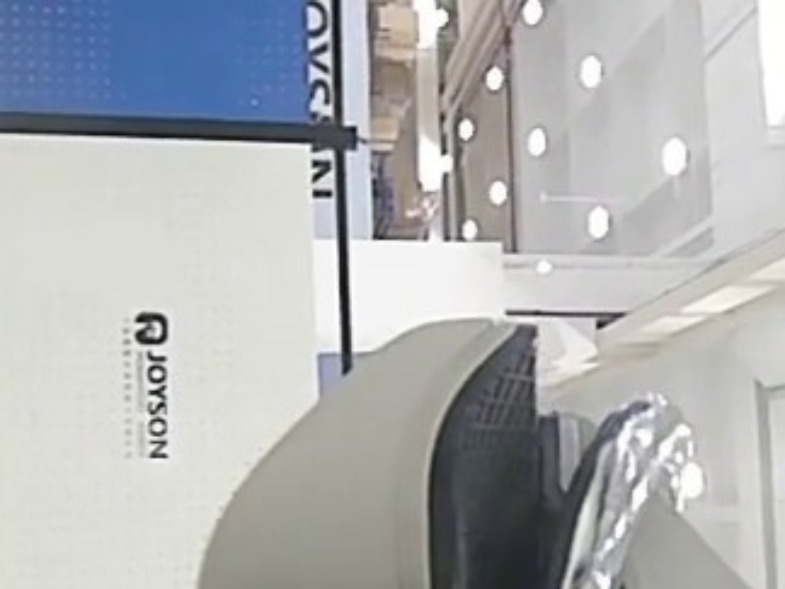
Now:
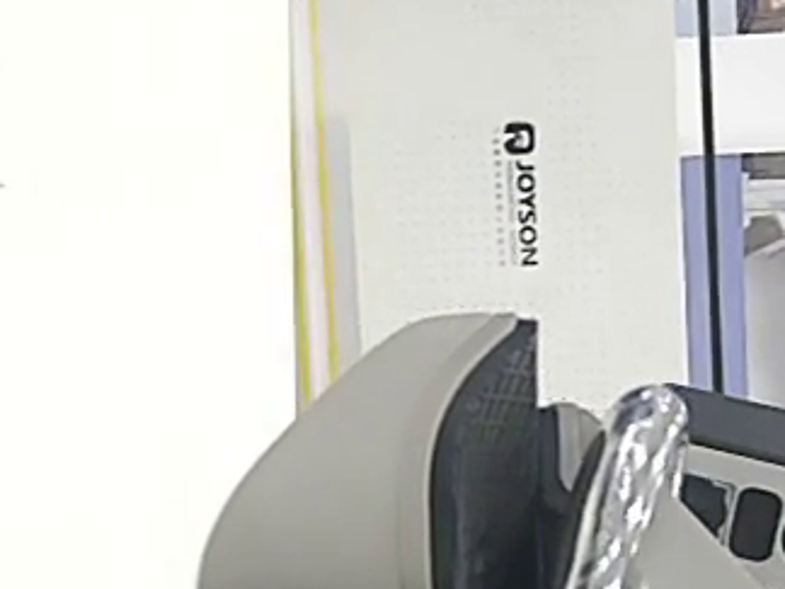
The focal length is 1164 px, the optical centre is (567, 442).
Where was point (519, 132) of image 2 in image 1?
[151, 322]
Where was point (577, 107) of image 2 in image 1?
[213, 300]
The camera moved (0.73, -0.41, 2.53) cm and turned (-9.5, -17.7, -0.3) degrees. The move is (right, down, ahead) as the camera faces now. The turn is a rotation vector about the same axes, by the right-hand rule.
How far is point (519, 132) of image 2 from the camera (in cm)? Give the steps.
In image 1: (151, 322)
Lens distortion: small
With the camera's turn undone = (151, 322) rotated by (9.5, 17.7, 0.3) degrees = (522, 132)
Parallax in x = 522 − 519 = 3 px, too small to triangulate
Depth by eye ≈ 307.8 cm
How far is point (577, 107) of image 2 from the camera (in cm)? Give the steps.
In image 1: (213, 300)
Lens distortion: small
With the camera's turn undone = (213, 300) rotated by (9.5, 17.7, 0.3) degrees = (579, 107)
Parallax in x = 579 − 577 = 2 px, too small to triangulate
Depth by eye ≈ 305.5 cm
